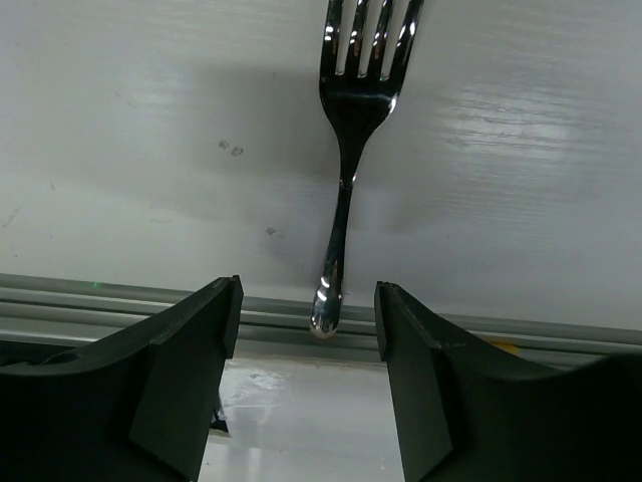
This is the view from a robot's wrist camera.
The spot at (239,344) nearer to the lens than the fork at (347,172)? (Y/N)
N
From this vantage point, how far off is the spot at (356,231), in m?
0.166 m
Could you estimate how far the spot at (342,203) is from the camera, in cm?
15.2 cm
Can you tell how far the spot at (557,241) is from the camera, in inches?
6.4 in
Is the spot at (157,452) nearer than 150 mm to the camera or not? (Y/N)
Y
